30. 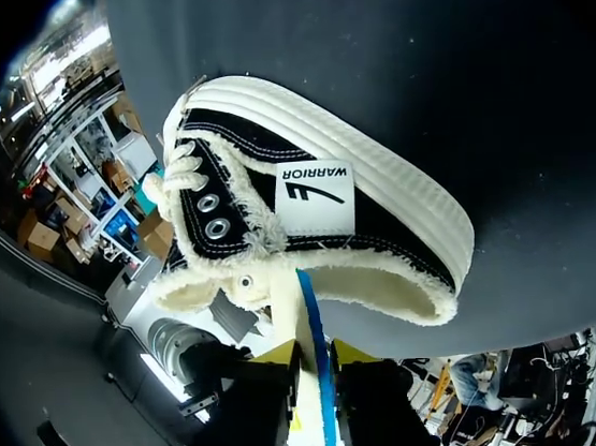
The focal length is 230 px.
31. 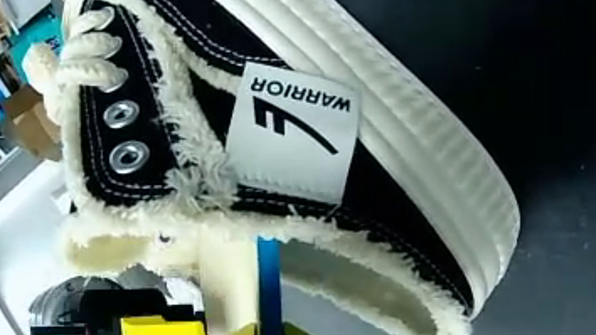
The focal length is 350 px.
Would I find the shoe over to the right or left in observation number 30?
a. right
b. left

a

